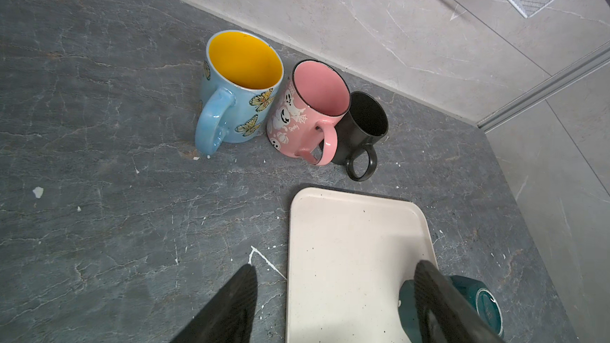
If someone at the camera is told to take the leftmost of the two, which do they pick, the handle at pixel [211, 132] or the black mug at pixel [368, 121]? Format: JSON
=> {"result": "the handle"}
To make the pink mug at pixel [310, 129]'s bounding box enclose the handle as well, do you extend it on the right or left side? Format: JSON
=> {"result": "left"}
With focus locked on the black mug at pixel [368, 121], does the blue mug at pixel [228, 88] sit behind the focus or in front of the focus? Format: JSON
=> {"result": "in front of the focus"}
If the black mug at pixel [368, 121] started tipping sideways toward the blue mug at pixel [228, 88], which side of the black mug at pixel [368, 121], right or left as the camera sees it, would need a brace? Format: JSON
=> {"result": "left"}
